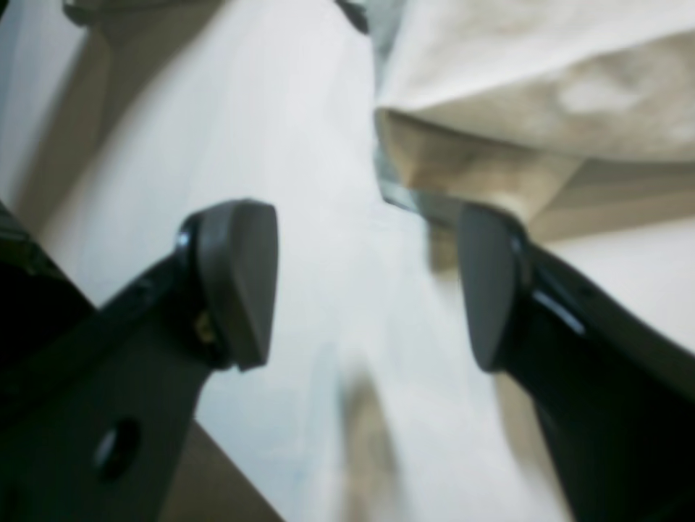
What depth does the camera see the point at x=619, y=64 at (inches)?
3.8 in

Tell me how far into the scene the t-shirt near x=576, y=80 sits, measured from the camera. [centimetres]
9.8 cm

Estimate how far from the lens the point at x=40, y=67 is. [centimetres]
36.7 cm

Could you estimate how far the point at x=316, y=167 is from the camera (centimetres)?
18.9 cm

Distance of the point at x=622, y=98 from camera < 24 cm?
yes

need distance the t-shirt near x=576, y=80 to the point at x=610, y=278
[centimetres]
6.1 cm

